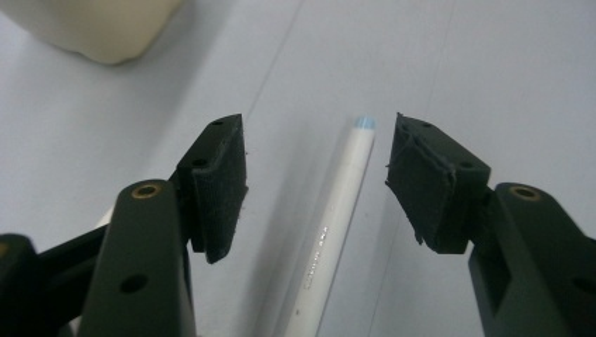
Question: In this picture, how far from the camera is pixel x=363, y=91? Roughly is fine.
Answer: Relative to the camera, pixel x=363, y=91 sits at a depth of 17 cm.

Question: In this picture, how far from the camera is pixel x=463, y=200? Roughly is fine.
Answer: Relative to the camera, pixel x=463, y=200 sits at a depth of 8 cm.

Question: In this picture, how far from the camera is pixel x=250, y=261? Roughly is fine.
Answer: Relative to the camera, pixel x=250, y=261 sits at a depth of 14 cm.

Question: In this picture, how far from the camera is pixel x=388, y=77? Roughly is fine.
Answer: Relative to the camera, pixel x=388, y=77 sits at a depth of 18 cm.

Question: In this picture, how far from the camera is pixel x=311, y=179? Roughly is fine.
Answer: Relative to the camera, pixel x=311, y=179 sits at a depth of 16 cm.

